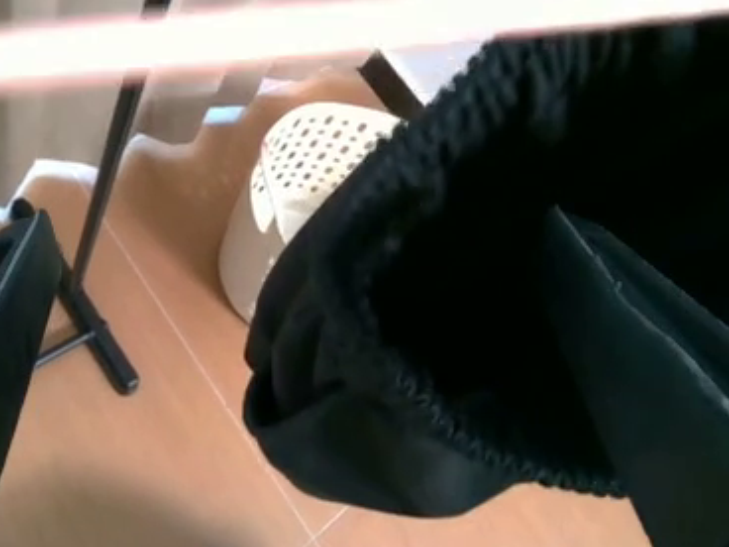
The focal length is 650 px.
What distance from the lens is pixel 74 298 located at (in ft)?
3.66

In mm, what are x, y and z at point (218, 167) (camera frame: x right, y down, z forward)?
(-338, -245, 1443)

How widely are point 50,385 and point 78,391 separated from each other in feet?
0.16

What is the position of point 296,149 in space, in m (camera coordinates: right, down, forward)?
(-0.136, -0.239, 1.227)

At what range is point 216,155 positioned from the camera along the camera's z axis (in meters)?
1.45

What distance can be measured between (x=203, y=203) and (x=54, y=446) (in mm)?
602

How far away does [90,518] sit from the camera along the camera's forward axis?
0.99m

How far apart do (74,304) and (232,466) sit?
1.359 ft

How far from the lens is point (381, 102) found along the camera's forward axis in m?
1.78

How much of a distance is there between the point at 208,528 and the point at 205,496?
0.05m

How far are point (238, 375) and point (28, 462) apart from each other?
0.41 m

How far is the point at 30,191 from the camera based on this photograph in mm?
1144

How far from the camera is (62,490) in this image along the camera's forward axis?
0.99 metres

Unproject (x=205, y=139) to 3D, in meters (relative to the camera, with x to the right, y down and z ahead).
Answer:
(-0.373, -0.313, 1.453)

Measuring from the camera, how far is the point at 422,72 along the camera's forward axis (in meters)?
1.67

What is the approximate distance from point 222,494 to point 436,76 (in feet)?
3.69

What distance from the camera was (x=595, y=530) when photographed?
1.45 metres

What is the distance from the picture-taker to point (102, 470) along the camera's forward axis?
1035 mm
